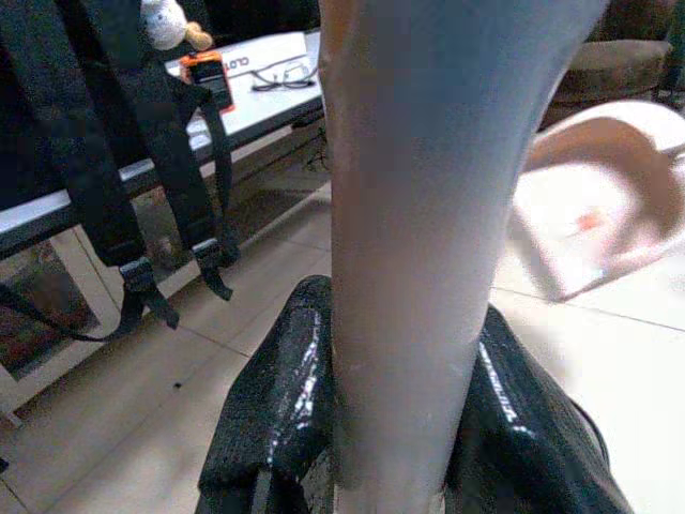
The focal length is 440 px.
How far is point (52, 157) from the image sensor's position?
0.375 metres

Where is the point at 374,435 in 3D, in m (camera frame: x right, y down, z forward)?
(0.004, 0.026, 0.063)

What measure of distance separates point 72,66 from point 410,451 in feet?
1.422

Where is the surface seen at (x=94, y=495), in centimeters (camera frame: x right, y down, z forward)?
(-50.6, 47.3, 87.0)

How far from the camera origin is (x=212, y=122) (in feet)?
1.835

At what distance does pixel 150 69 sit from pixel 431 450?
46.0cm

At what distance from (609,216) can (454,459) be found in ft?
1.923

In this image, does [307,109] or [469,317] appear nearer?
[469,317]

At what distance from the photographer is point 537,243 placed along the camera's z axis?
55.6 centimetres

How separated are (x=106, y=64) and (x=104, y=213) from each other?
139 millimetres

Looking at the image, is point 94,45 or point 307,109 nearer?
point 94,45

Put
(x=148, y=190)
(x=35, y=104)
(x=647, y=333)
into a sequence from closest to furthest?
(x=35, y=104) → (x=148, y=190) → (x=647, y=333)

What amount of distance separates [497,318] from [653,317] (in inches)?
46.43

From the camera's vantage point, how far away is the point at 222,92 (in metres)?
0.690

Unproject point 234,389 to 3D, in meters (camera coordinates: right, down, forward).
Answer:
(-0.016, 0.019, 0.062)

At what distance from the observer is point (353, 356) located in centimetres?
6.1

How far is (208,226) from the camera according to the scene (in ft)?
1.627

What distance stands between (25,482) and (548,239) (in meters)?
1.124

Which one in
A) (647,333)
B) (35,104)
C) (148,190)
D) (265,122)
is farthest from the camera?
(647,333)

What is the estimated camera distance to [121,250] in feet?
1.434

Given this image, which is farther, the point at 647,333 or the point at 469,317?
the point at 647,333

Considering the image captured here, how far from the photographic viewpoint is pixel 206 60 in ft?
2.160

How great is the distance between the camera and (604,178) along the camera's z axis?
0.573m
